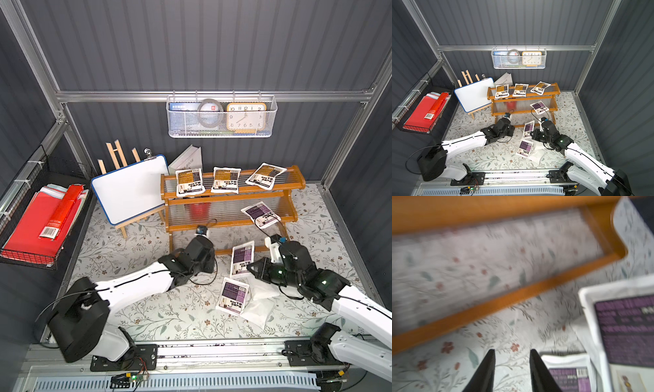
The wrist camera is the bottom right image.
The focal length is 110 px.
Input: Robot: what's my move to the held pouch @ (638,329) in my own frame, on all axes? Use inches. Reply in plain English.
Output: 4.5 inches right, 0.5 inches up and 0.5 inches forward to reach the held pouch @ (638,329).
